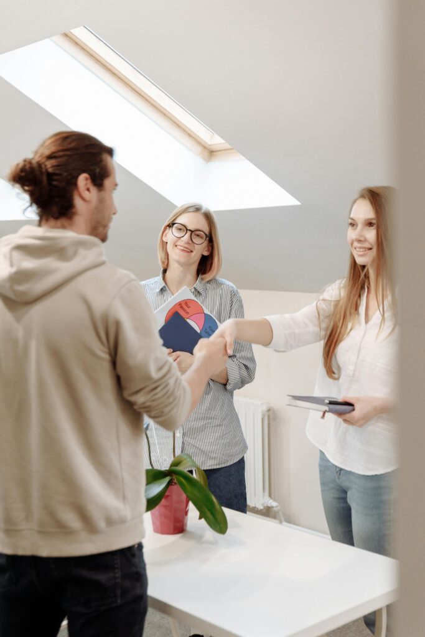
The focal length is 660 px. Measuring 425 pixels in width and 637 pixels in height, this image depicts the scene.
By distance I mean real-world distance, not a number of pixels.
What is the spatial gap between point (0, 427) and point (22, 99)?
192cm

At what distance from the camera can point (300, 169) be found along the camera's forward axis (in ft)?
8.30

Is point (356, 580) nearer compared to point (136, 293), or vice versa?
point (136, 293)

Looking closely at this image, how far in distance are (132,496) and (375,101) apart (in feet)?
4.97

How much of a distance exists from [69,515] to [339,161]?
1735 millimetres

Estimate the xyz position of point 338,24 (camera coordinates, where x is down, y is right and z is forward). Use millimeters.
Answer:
(-811, 348, 1823)

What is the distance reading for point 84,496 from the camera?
3.48ft

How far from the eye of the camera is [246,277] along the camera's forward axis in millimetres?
3744

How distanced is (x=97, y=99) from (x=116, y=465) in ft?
7.39

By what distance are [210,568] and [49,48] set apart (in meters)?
2.24

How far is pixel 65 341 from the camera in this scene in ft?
3.36

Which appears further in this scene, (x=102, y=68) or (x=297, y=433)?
(x=297, y=433)

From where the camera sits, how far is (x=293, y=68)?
206 cm

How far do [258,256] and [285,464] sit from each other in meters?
1.26

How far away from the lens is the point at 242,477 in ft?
7.15

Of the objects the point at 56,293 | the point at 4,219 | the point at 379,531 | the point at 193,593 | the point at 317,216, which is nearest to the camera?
the point at 56,293

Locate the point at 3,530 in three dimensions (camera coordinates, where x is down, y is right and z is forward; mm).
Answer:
(349, -344, 1088)

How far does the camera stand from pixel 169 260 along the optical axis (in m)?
2.32

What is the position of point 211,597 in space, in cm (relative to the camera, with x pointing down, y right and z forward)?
(57, 0, 134)

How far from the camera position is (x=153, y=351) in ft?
3.60

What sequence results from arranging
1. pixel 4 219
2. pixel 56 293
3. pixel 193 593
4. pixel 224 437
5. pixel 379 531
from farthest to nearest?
pixel 4 219 > pixel 224 437 > pixel 379 531 > pixel 193 593 > pixel 56 293

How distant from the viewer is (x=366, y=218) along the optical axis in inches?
72.9

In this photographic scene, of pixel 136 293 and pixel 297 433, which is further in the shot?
pixel 297 433
